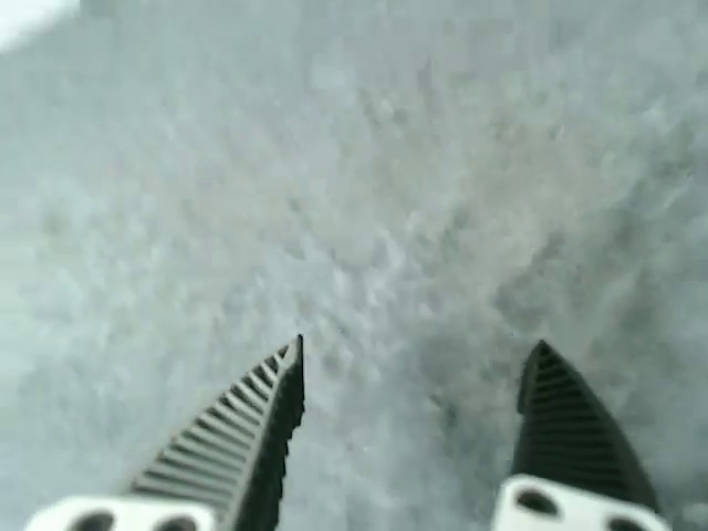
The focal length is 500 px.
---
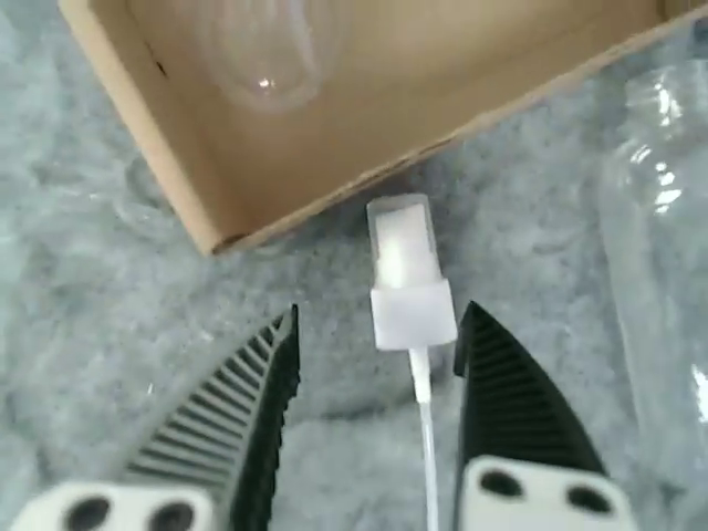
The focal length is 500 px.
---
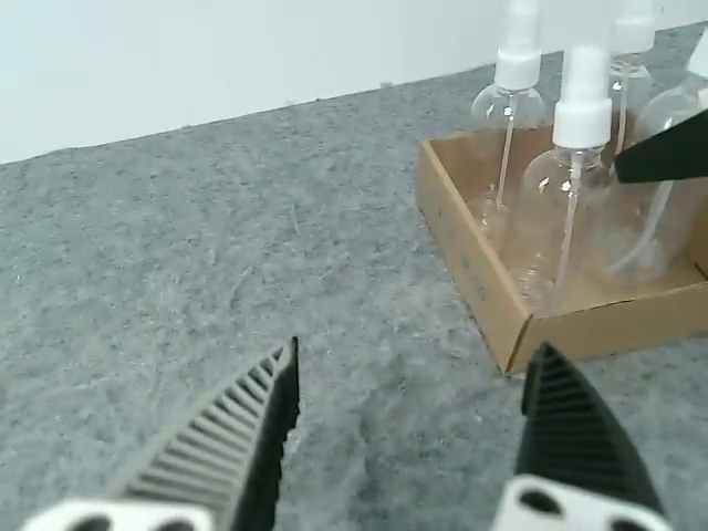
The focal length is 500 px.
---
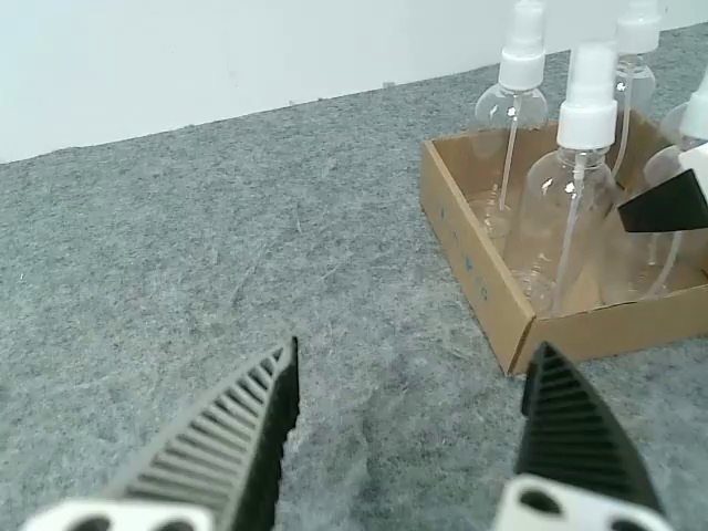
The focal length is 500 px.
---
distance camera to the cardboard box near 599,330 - 24.8 cm
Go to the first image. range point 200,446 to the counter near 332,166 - 17.7 cm
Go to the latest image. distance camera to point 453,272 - 32.2 cm
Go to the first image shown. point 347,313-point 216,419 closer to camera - point 216,419
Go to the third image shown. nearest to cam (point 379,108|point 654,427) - point 654,427
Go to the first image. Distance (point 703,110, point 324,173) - 16.1 cm
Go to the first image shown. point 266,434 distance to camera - 9.3 cm
